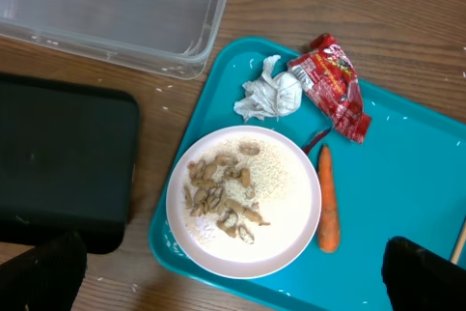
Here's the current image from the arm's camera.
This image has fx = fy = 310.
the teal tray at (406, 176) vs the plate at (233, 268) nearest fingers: The plate
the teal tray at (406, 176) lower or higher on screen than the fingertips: Higher
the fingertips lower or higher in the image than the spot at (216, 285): Higher
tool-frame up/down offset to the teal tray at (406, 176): Down: 15.0 cm
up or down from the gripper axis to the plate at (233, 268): Down
